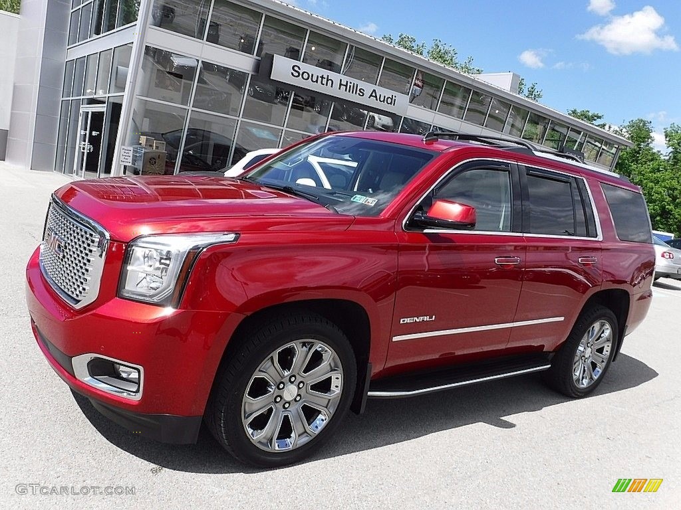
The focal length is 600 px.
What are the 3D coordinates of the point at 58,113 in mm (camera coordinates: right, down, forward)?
(-10148, -5116, 21453)

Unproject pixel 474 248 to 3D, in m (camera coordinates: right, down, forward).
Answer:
(0.88, -0.05, 3.90)

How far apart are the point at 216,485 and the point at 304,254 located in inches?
49.4

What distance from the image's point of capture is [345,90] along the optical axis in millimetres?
19656

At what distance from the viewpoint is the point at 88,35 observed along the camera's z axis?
19.5 metres

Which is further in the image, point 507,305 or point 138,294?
point 507,305

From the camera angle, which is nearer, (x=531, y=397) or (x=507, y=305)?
(x=507, y=305)

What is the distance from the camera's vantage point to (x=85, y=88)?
1928 cm

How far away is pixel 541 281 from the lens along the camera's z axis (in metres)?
4.39

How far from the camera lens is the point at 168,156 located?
657 inches

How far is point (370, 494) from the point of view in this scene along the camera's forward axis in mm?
3172

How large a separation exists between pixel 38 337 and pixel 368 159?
2.37m

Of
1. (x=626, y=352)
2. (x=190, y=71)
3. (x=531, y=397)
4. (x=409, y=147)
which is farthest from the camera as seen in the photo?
(x=190, y=71)

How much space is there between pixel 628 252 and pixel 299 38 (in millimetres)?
15012

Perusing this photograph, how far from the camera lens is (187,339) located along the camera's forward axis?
2.74 meters

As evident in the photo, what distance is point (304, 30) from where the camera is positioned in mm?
18281

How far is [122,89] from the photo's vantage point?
16.5 metres

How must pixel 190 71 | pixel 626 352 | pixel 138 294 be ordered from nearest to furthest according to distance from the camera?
pixel 138 294
pixel 626 352
pixel 190 71

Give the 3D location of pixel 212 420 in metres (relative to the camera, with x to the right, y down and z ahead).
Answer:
(-0.65, 0.84, 3.01)

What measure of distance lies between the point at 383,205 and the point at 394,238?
0.26 metres

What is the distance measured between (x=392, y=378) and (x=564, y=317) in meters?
1.77

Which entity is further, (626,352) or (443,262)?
(626,352)

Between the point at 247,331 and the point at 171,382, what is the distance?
1.45 ft
